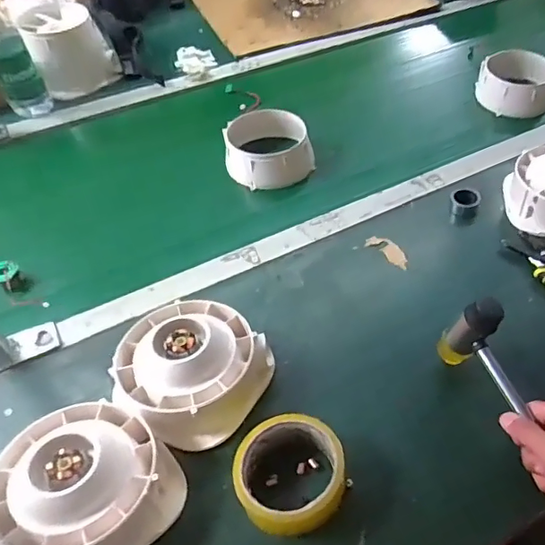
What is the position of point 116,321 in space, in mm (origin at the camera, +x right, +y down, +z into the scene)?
(-168, 58, 615)

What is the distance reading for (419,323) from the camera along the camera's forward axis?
1.829 ft

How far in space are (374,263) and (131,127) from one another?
0.602 m

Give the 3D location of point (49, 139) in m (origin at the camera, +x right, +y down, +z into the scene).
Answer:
(-0.379, -0.229, 1.010)

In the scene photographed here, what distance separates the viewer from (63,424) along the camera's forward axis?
1.564ft

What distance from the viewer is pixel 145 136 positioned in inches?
40.45

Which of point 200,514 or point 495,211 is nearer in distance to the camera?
point 200,514

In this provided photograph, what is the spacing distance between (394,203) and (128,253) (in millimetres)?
360

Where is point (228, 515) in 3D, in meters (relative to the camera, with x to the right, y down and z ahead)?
(-0.036, 0.211, 0.442)

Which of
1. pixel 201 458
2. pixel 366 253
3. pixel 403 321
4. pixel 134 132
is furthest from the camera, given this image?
pixel 134 132

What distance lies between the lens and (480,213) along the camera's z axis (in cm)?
65.2

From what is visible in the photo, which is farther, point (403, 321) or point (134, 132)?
point (134, 132)

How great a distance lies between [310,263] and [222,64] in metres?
0.503

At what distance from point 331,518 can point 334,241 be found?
334 mm

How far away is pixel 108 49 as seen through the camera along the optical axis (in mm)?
951

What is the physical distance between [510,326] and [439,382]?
10.3cm

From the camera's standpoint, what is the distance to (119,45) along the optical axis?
102.1 cm

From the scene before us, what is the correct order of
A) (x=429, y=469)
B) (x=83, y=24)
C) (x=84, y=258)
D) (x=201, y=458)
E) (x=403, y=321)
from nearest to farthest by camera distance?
(x=429, y=469) < (x=201, y=458) < (x=403, y=321) < (x=84, y=258) < (x=83, y=24)

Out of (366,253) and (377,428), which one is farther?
(366,253)

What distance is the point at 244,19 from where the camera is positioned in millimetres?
1057

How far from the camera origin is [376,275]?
0.608 m

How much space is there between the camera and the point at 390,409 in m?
0.492

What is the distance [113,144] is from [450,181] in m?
0.636
